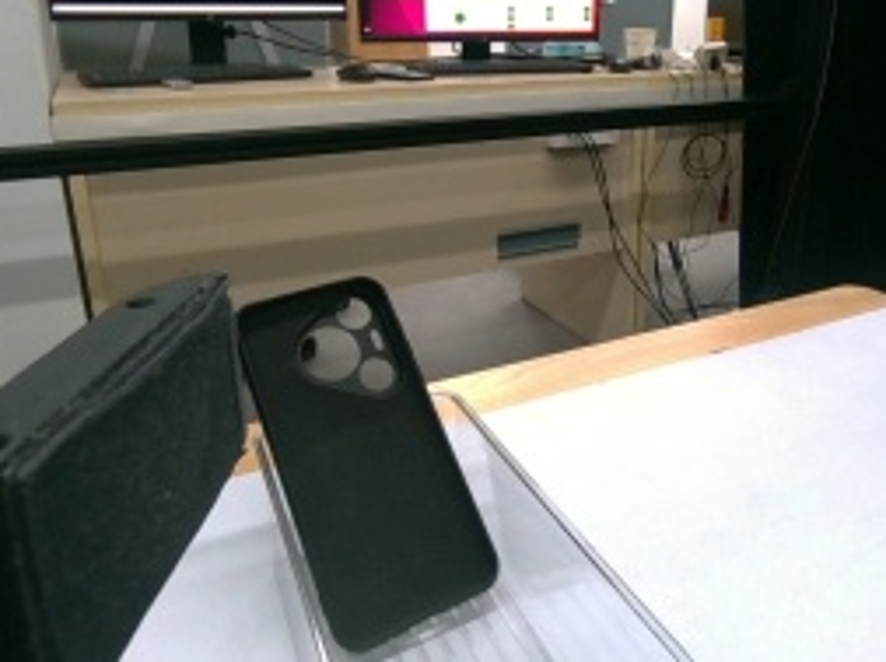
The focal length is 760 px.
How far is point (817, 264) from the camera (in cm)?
164.6
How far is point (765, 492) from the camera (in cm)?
42.8
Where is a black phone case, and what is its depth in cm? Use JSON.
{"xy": [390, 527], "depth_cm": 34.1}
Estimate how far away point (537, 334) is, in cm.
218.9
